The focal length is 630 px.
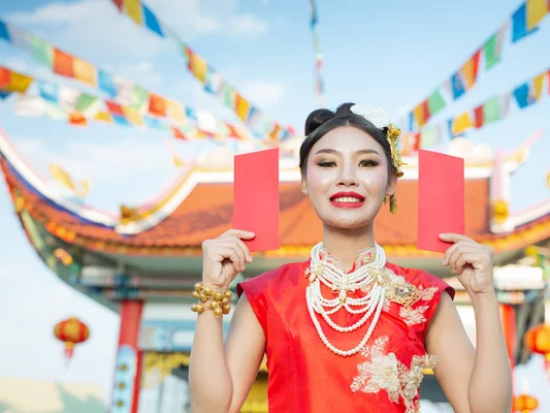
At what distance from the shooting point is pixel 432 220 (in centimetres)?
183

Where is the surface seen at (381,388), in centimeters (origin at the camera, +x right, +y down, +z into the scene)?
(29, 49, 171)

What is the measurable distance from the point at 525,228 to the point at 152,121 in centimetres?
370

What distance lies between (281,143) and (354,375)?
5413 millimetres

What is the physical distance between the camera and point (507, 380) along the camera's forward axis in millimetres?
1689

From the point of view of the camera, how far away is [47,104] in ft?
18.2

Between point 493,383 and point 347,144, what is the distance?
0.78 meters

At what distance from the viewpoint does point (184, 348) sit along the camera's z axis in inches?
270

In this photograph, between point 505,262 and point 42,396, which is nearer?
point 505,262

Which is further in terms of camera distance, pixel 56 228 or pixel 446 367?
pixel 56 228

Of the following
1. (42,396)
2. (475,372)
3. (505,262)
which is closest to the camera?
(475,372)

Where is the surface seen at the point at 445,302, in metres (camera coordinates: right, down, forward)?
(0.51, 0.29, 1.92)

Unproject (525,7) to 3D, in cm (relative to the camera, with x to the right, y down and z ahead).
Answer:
(167, -133, 427)

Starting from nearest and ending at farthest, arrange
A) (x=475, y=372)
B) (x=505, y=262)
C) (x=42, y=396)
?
1. (x=475, y=372)
2. (x=505, y=262)
3. (x=42, y=396)

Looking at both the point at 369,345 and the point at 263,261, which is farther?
the point at 263,261

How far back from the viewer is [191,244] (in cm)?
639

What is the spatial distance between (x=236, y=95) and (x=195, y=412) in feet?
13.0

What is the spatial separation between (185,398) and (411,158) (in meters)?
4.02

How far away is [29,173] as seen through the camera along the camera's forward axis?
270 inches

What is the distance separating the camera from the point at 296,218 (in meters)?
6.73

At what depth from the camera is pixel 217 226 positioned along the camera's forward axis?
6.76 m

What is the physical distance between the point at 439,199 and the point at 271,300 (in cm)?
57

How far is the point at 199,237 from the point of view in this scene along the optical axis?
6.57m
